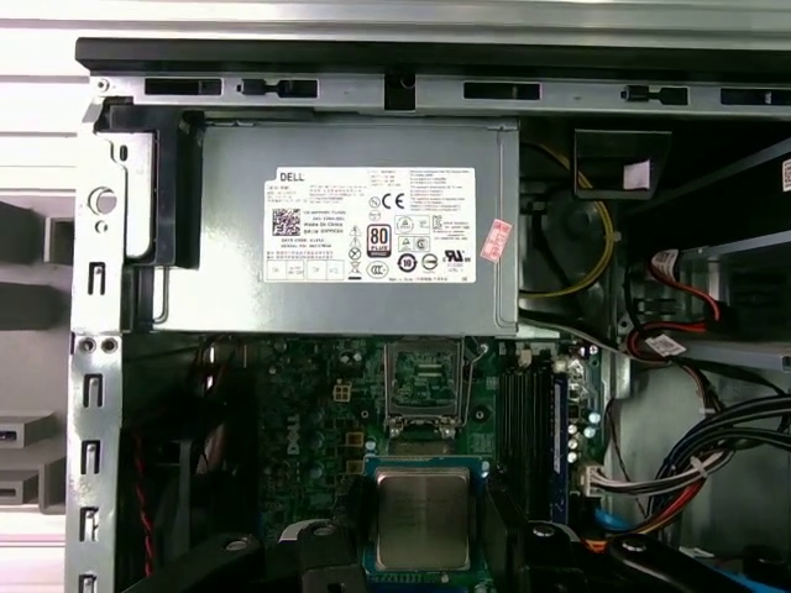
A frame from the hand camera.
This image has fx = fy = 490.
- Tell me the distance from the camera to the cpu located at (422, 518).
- 15.4 cm
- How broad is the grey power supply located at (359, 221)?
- 7.9 cm
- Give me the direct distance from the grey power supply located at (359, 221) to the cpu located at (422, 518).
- 10.3 cm
